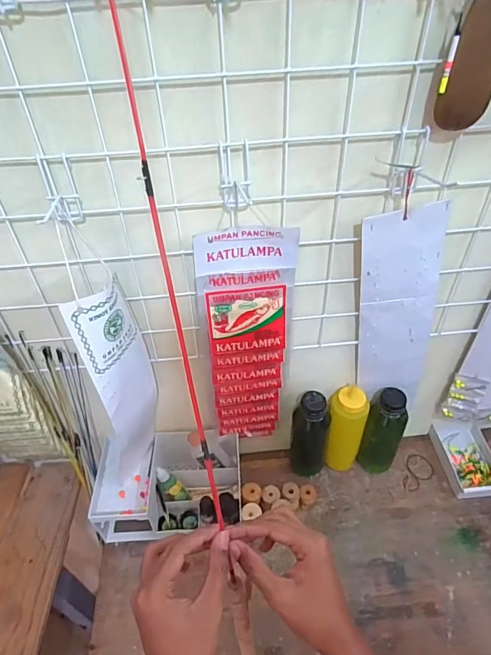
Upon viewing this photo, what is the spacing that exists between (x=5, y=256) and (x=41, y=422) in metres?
0.26

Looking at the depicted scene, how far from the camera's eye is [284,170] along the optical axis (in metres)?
0.44

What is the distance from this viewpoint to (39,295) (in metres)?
0.52

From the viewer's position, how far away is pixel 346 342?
0.64 metres

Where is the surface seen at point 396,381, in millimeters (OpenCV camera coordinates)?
(238, 85, 673)

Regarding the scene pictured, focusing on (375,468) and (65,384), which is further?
(375,468)

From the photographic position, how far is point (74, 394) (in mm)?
627

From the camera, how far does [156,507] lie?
2.313 ft

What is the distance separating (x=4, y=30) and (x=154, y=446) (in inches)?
22.28

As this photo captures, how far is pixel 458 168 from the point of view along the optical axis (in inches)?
18.34

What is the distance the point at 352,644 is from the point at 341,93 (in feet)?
1.60

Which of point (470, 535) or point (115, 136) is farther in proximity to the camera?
point (470, 535)

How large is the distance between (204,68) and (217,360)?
342mm

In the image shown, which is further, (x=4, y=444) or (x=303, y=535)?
(x=4, y=444)

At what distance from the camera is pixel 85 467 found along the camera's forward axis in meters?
0.68

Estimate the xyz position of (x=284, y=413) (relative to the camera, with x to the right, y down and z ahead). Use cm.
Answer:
(6.5, 14.4, 71.4)

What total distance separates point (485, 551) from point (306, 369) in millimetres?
401

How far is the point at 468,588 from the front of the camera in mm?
641

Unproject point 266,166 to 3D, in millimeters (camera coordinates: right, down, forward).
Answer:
(22, -167, 444)

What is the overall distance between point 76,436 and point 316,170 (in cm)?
51.7

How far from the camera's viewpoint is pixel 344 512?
720 millimetres

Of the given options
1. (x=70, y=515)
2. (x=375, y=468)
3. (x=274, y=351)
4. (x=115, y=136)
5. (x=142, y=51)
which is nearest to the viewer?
(x=142, y=51)

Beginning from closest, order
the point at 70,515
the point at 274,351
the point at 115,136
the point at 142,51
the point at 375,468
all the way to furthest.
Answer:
the point at 142,51, the point at 115,136, the point at 274,351, the point at 70,515, the point at 375,468
